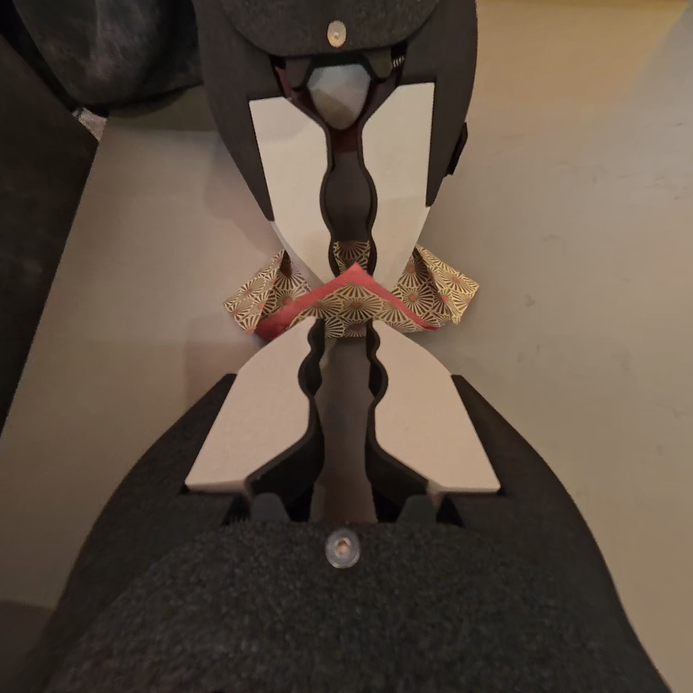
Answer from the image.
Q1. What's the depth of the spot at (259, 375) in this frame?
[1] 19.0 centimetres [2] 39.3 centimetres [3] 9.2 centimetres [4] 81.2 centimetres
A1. 3

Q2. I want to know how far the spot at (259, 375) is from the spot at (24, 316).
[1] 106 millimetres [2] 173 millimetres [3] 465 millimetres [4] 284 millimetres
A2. 2

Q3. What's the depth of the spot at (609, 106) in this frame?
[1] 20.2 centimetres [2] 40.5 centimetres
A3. 1

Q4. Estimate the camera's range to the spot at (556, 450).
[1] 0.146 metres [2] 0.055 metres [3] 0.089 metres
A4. 1

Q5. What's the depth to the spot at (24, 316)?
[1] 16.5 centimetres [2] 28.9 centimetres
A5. 1

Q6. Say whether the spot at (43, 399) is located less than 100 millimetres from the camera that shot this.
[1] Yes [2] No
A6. 2

